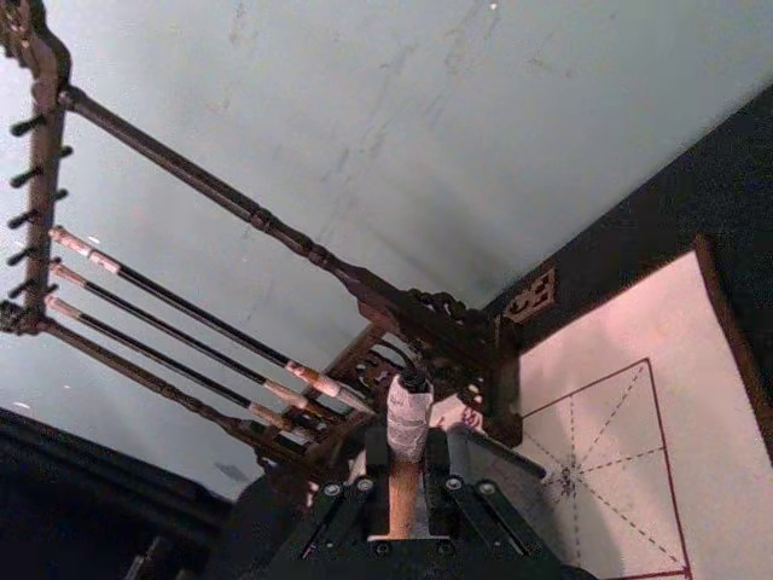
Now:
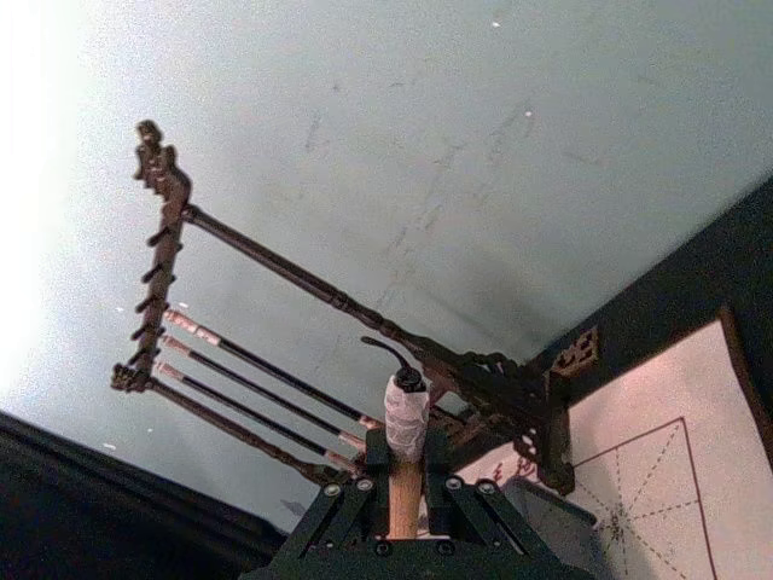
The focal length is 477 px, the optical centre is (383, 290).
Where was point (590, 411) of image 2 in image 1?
[542, 358]
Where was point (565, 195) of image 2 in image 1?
[530, 113]
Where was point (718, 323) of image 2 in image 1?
[692, 254]
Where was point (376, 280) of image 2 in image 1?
[314, 213]
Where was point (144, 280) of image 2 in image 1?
[14, 185]
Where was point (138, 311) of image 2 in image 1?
[12, 226]
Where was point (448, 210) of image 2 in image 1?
[397, 129]
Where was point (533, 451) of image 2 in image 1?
[479, 399]
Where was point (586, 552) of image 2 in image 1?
[531, 509]
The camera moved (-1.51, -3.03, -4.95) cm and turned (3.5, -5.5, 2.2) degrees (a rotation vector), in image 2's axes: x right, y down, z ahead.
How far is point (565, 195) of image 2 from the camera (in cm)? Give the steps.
Same point in image 1: (530, 113)
Lens distortion: small
With the camera's turn undone = (530, 113) rotated by (-3.5, 5.5, -2.2) degrees = (572, 134)
Disparity in y = 134 - 195 = -61 px
Pixels from centre = 134 - 290 = -156 px
Depth = (focal length × move down - pixels from centre × move ahead) / disparity = (477 × (-3.03) - (-156) × (-4.95)) / (-61) = (-1445.31 - 772.2) / (-61) = -2217.51 / (-61) = 36.4 cm
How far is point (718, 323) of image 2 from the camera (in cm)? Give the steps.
Same point in image 1: (692, 254)
Lens distortion: small
With the camera's turn undone = (692, 254) rotated by (-3.5, 5.5, -2.2) degrees = (759, 268)
Disparity in y = 268 - 323 = -55 px
Pixels from centre = 268 - 290 = -22 px
Depth = (focal length × move down - pixels from centre × move ahead) / disparity = (477 × (-3.03) - (-22) × (-4.95)) / (-55) = (-1445.31 - 108.9) / (-55) = -1554.21 / (-55) = 28.3 cm
